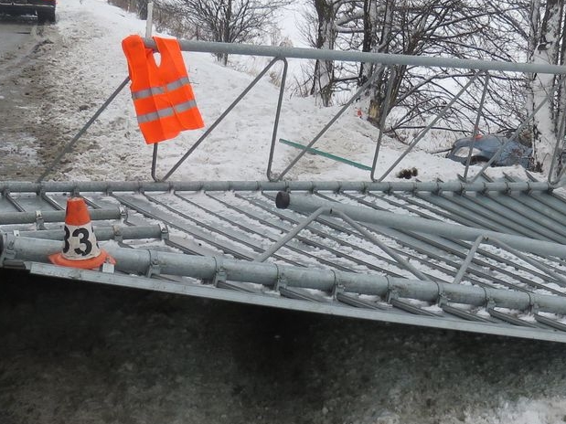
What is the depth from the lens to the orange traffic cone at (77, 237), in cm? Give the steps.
Edges: (78, 195), (78, 269)
Actual size across the view ~ 32.1 cm
Size in the image = 269 - 195 = 74 px
Focal length ~ 750 px
Distance = focal length * actual size / size in the image = 750 * 32.1 / 74 = 325.3 cm
